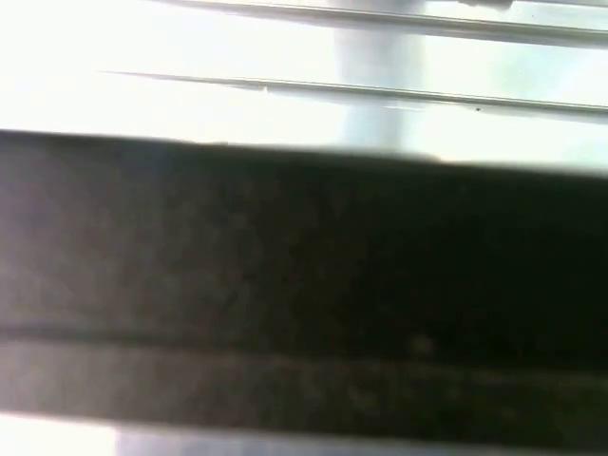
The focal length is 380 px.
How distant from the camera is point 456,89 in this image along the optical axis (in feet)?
0.642

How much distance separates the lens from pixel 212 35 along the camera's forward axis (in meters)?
0.195

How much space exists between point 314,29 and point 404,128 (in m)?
0.070

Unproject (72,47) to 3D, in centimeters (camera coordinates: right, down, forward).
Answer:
(-12.2, -9.7, 19.6)

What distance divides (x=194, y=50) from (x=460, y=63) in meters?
0.140

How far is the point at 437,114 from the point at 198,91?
0.419 ft

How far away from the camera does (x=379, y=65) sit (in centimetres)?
19.6

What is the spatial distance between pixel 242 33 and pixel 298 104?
4.7 centimetres

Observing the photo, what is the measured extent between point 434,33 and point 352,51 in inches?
1.73

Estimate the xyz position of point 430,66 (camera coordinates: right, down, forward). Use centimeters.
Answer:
(6.7, -8.7, 19.6)

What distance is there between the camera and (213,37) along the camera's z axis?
19.5 cm

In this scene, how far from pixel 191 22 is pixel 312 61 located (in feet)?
0.217

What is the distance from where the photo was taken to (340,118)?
0.199 metres

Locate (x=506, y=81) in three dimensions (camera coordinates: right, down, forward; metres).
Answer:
(0.107, -0.080, 0.195)

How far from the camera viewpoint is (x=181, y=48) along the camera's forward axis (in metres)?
0.196

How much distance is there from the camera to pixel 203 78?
19.6cm

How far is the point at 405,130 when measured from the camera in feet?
0.655

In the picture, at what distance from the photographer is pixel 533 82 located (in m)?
0.195
